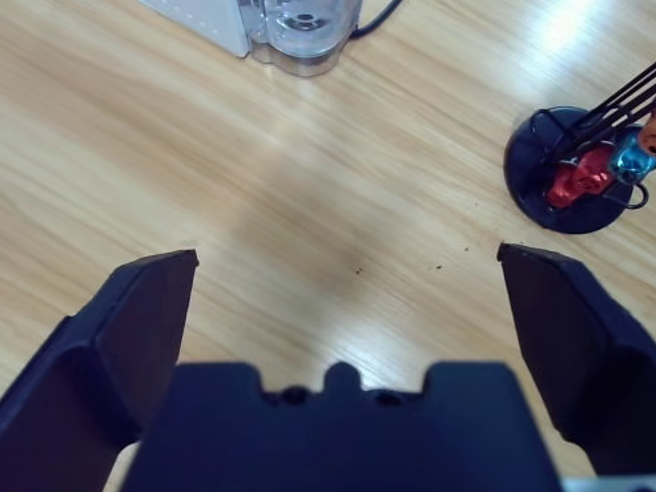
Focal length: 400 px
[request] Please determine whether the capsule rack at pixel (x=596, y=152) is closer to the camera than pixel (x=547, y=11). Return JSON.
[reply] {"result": true}
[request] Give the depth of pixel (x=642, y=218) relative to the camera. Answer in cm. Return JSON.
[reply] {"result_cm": 33.2}
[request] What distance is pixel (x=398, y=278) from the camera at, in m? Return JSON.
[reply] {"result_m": 0.317}
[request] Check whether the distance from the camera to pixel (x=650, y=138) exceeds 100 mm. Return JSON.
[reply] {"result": true}
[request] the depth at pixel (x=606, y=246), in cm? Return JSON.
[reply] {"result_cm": 32.7}
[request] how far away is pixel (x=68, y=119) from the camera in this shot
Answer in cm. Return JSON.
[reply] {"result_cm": 32.9}
